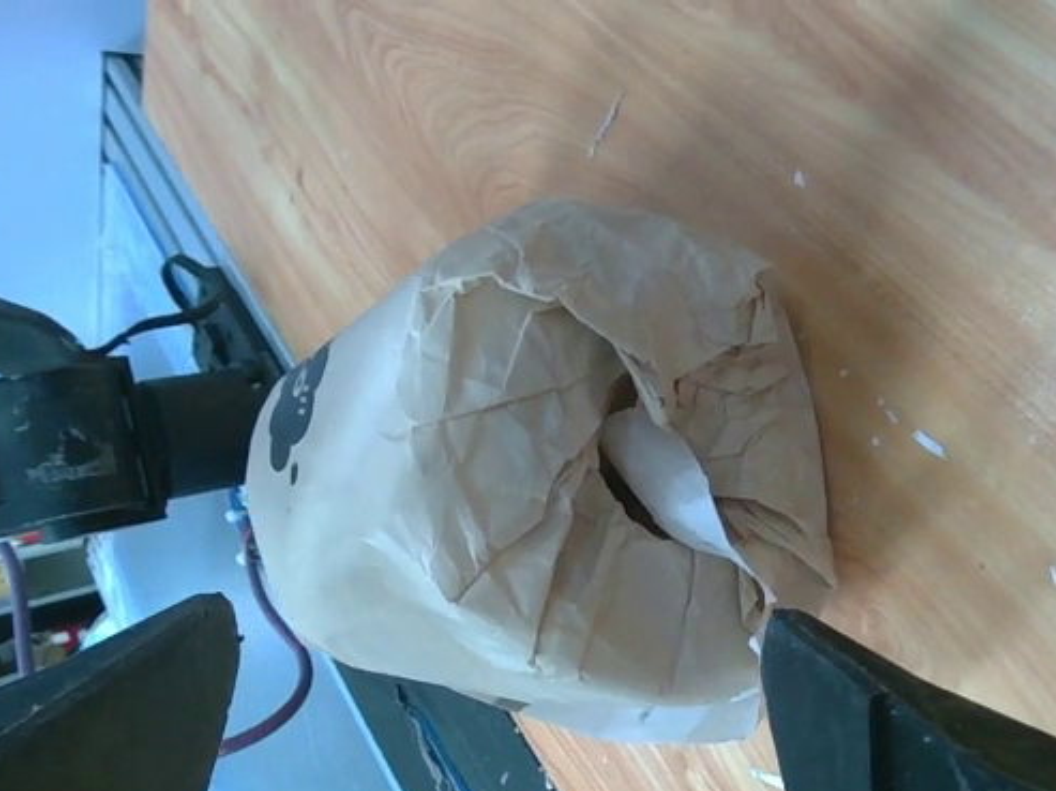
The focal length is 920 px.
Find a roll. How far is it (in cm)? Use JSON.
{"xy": [534, 472], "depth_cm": 17.2}
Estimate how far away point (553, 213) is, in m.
0.189
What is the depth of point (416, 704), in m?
0.439
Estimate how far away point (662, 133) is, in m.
0.249
